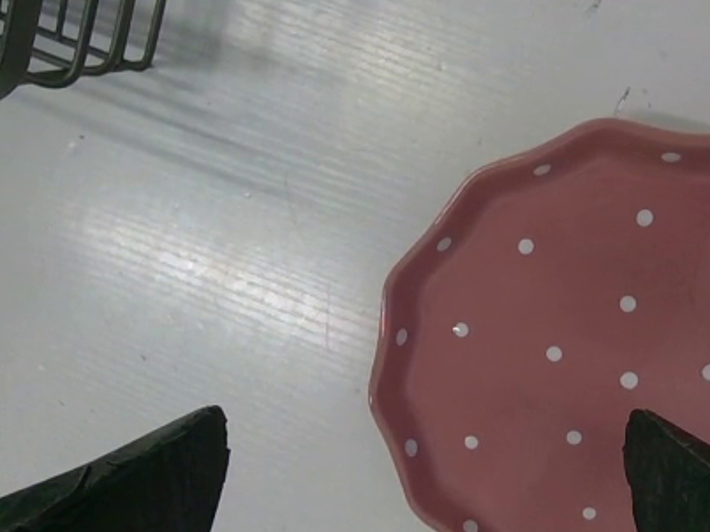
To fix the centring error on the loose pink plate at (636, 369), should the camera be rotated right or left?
right
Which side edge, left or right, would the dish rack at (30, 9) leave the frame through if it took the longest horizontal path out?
right
